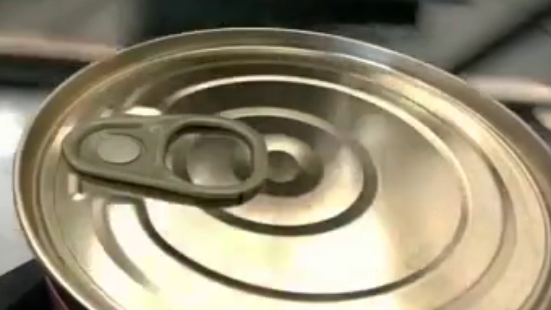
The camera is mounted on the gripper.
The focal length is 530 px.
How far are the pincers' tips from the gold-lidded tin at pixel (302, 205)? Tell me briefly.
Roughly 3.3 centimetres.

